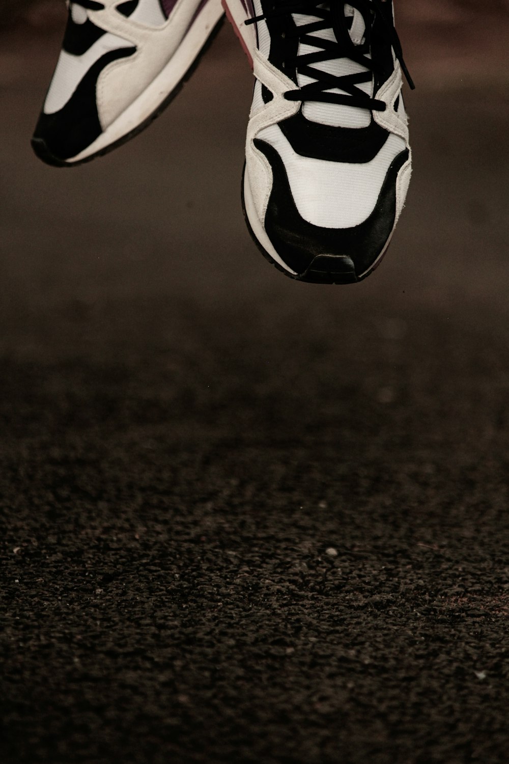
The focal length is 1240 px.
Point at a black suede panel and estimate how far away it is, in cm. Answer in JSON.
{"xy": [324, 239], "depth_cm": 74.2}
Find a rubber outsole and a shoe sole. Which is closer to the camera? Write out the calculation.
Rubber outsole: at (139, 128), depth ≈ 87.5 cm
Shoe sole: at (316, 266), depth ≈ 74.5 cm
Compare the depths: 74.5 < 87.5
Closer to the camera: shoe sole
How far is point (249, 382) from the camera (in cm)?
108.0
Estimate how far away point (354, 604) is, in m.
0.73
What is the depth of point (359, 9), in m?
0.78
